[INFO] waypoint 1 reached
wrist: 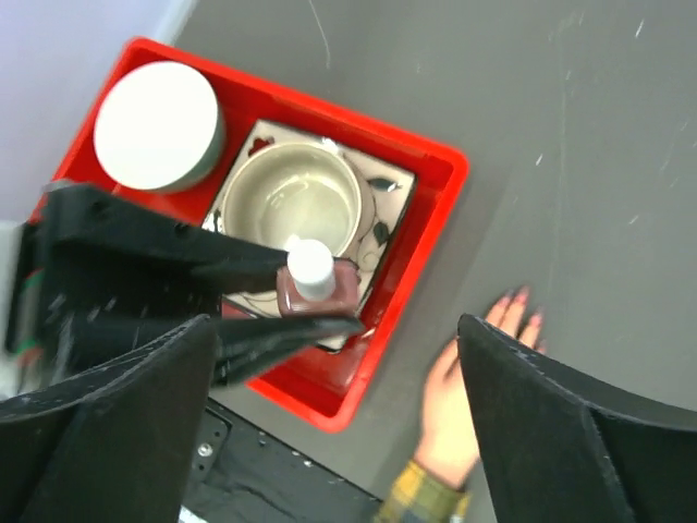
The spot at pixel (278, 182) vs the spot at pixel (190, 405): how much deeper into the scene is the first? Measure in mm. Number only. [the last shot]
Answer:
350
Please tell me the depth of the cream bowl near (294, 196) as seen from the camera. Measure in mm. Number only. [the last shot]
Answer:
477
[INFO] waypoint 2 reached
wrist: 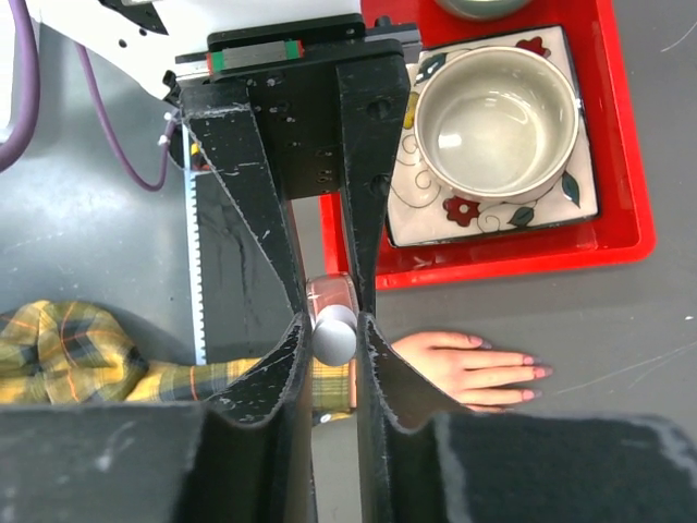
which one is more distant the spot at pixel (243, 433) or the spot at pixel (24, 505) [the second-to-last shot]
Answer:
spot at pixel (243, 433)
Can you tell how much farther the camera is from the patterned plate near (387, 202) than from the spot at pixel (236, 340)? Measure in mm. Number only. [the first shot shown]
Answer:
289
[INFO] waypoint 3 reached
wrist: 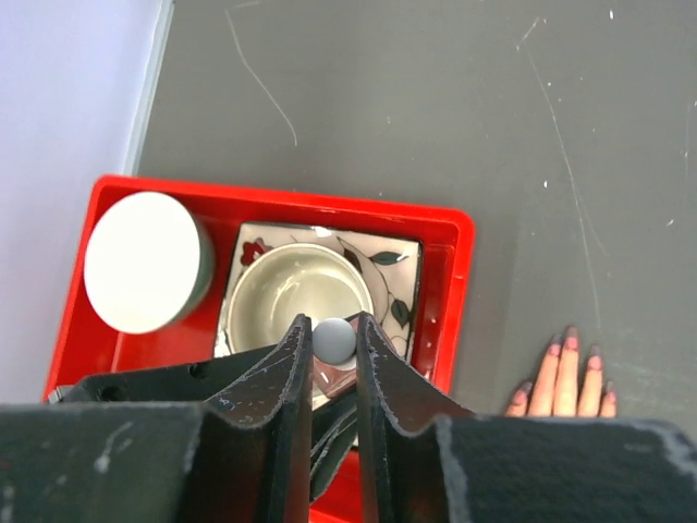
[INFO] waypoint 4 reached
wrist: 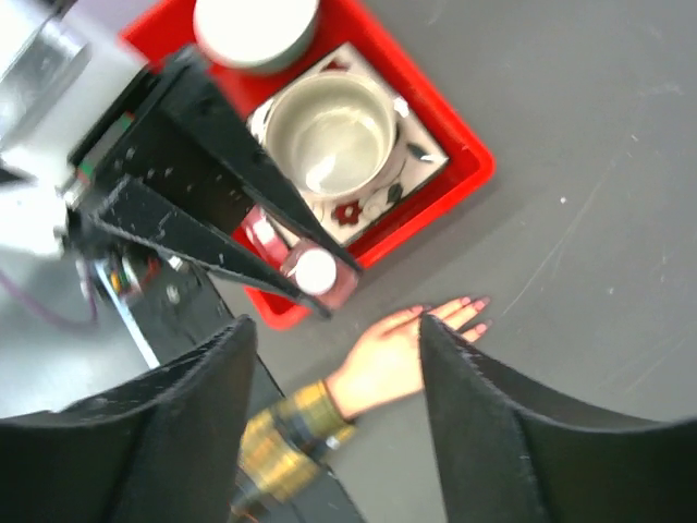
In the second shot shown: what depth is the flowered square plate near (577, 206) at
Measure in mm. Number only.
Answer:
417
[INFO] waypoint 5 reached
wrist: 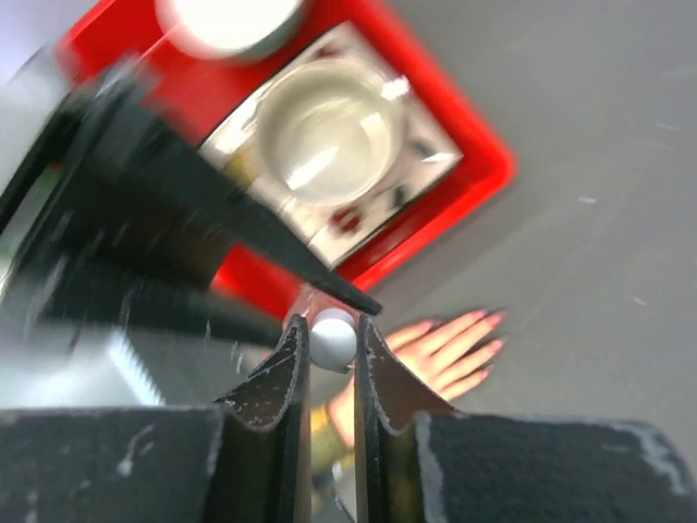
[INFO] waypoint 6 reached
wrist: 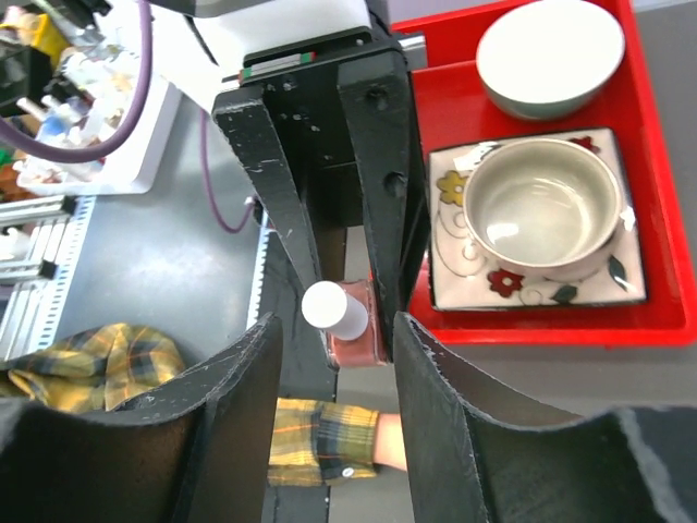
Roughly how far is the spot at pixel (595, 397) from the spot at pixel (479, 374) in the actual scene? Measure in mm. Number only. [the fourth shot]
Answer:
449
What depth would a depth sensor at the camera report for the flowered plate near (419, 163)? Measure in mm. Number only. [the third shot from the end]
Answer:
492
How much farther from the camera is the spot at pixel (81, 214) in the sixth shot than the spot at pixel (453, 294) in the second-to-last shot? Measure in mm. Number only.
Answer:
281
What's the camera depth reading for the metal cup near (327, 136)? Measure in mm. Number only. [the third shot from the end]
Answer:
515
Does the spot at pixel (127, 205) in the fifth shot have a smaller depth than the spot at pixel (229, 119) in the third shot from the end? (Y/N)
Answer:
Y
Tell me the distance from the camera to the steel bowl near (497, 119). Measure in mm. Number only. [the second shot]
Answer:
439
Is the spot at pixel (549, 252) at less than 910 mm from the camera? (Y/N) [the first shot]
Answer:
Y
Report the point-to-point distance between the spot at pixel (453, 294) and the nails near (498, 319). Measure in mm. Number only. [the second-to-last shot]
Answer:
52
